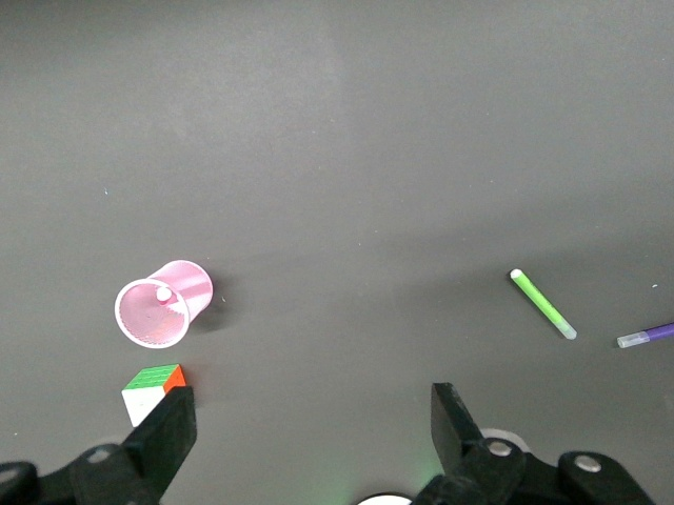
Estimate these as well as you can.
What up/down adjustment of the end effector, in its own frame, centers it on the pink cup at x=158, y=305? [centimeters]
down 3.6 cm
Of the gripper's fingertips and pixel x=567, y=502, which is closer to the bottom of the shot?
pixel x=567, y=502
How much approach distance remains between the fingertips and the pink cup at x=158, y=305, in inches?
approximately 14.8 in
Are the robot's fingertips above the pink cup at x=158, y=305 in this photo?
no
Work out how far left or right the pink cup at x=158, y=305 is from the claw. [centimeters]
left 23.3 cm
